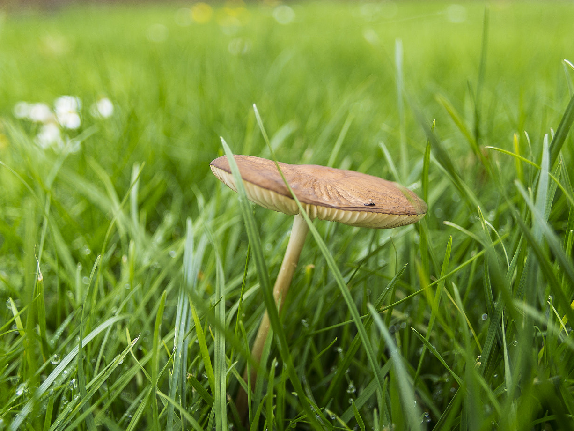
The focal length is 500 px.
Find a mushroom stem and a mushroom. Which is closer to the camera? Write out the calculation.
Mushroom stem: pixel (279, 298), depth ≈ 14.4 cm
Mushroom: pixel (316, 205), depth ≈ 11.2 cm
Comparison: 11.2 < 14.4
Closer to the camera: mushroom
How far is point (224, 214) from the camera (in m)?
0.195
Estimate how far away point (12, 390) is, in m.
0.129
